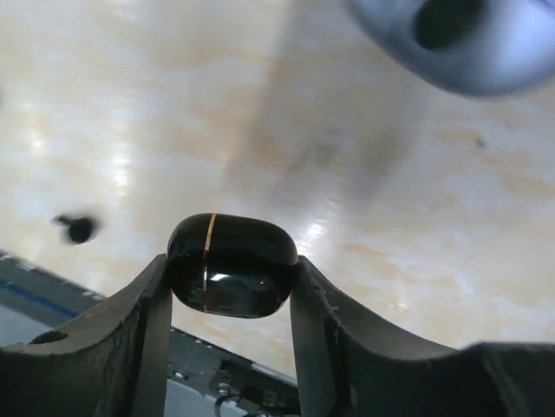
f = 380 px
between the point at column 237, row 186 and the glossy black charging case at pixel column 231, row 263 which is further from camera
point at column 237, row 186
